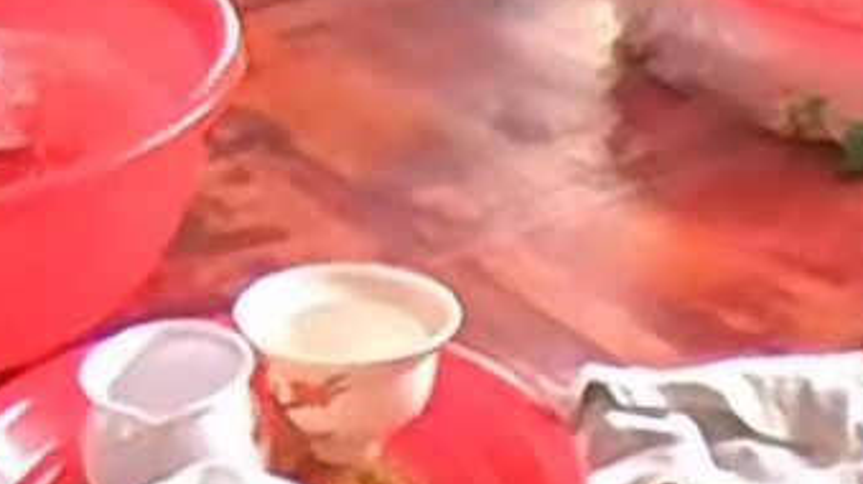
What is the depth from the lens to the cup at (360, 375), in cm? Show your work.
Edges: (231, 316), (463, 316)
Physical size across the view ≈ 9.7 cm
Size in the image = 463 - 231 = 232 px
Focal length ≈ 2000 px
Depth = focal length * physical size / size in the image = 2000 * 9.7 / 232 = 83.6 cm
